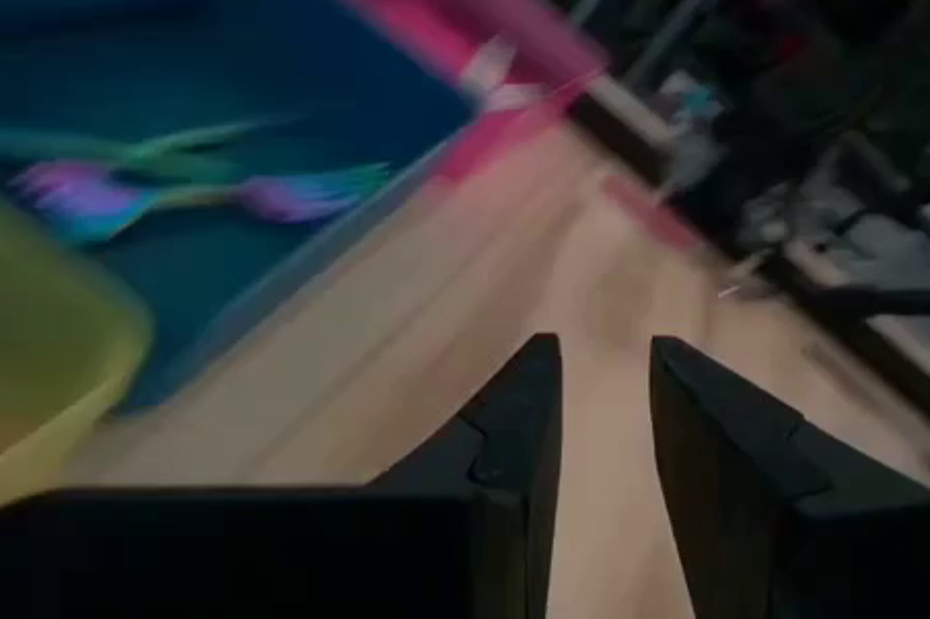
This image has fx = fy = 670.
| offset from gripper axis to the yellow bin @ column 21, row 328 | left 6.2 inches, then down 1.0 inches |
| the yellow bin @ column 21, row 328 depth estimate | 7.1 inches |
